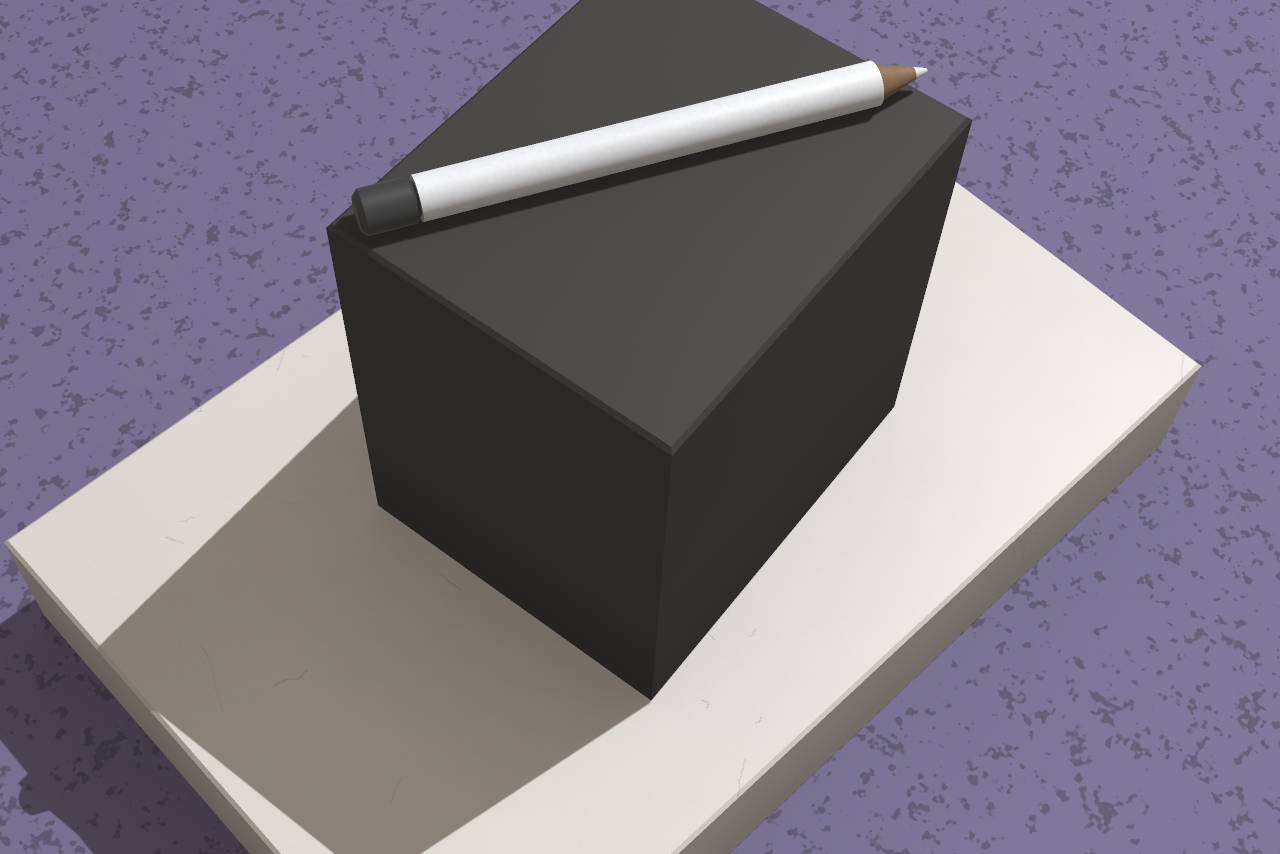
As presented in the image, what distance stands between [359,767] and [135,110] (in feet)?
0.693

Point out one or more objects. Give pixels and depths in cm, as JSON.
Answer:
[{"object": "box", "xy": [644, 325], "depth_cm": 27.9}]

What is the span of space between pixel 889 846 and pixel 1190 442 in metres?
0.126

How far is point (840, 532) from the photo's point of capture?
36.5 cm

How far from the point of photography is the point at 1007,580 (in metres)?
0.389

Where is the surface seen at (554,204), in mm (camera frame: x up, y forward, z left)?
(36, 292, 14)

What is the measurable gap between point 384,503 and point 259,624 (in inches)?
1.35

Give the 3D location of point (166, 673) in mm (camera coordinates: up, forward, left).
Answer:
(-47, 344, 91)

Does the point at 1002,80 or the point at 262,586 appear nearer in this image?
the point at 262,586

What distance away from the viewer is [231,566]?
0.357 metres

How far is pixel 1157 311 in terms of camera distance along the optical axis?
44.0 cm

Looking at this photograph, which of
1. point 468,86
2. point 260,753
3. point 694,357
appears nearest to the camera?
point 694,357

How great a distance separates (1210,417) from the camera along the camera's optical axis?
16.69 inches

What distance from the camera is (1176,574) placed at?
40.1 cm

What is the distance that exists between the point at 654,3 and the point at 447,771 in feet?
0.478

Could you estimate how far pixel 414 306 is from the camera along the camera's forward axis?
28.8cm

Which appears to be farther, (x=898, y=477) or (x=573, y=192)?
(x=898, y=477)

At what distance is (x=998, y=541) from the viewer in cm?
36.5
